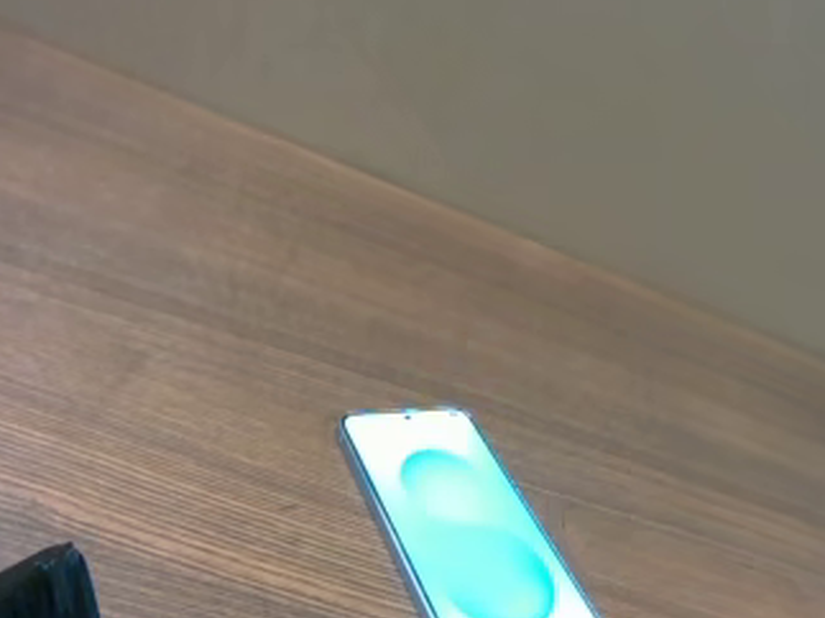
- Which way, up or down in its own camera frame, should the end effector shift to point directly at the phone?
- Down.
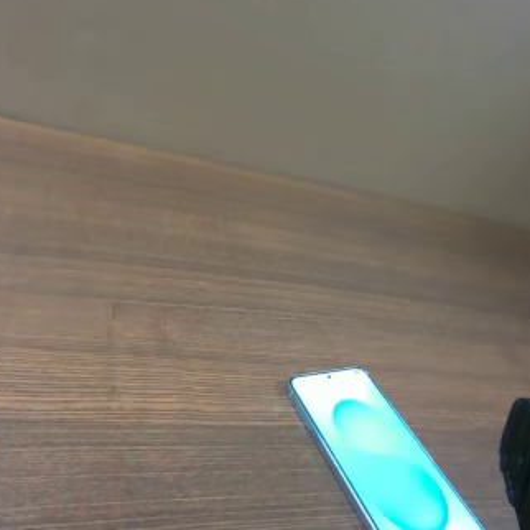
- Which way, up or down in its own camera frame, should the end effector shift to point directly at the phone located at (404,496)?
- Down.
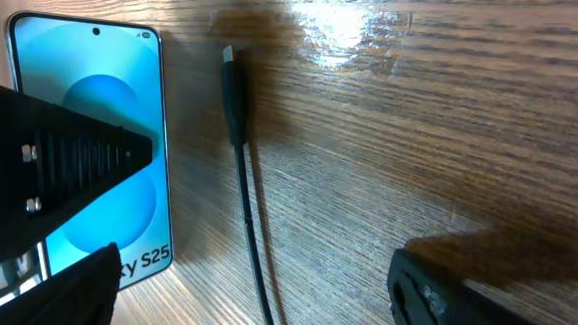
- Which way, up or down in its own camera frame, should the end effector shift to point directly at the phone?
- Up.
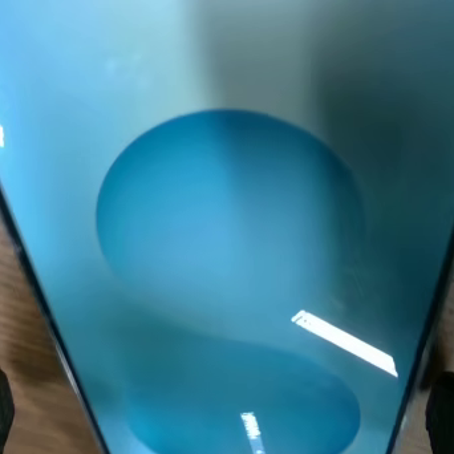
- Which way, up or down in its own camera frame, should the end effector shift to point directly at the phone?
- Up.
